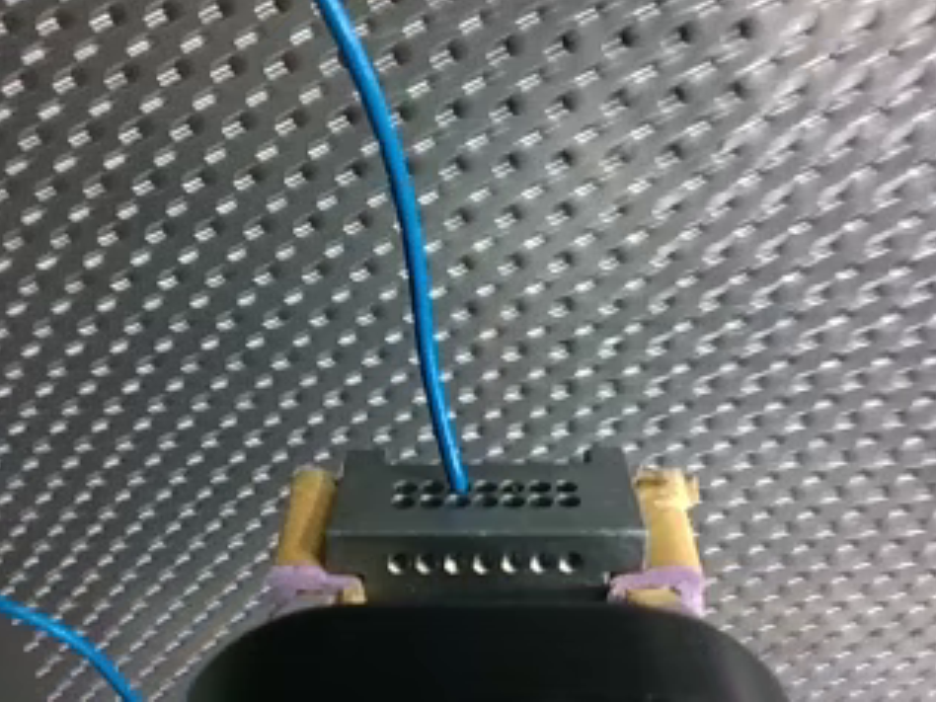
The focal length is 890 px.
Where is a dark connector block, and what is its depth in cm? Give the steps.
Position in the image: (484, 549)
Edges: (326, 527), (640, 523)
Apparent size = sqrt((640 - 326)**2 + (527 - 523)**2) = 314 px
Real size ~ 4.0 cm
Depth = focal length * real size / apparent size = 890 * 4.0 / 314 = 11.3 cm
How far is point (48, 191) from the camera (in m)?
0.355
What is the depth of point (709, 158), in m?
0.329
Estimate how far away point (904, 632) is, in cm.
44.6
